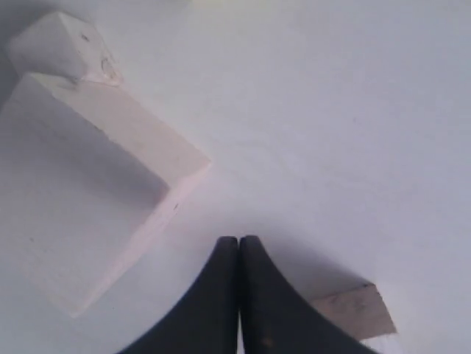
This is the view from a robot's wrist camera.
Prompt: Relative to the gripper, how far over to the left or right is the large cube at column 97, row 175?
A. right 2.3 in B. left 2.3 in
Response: B.

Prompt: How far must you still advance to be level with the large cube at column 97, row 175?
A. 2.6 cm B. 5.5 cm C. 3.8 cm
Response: C.

